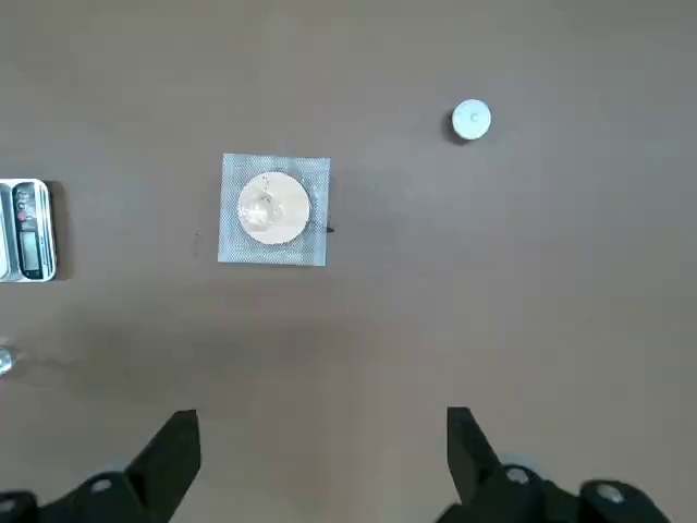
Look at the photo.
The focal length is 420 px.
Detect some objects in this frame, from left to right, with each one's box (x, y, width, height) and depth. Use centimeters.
silver metal tin: [0, 179, 57, 103]; 60.6 cm
clear glass object: [0, 346, 14, 30]; 63.7 cm
blue mesh square: [218, 154, 112, 112]; 49.8 cm
white round disc: [237, 171, 73, 73]; 48.6 cm
clear glass object: [239, 192, 44, 39]; 48.4 cm
white round disc: [452, 99, 39, 40]; 56.7 cm

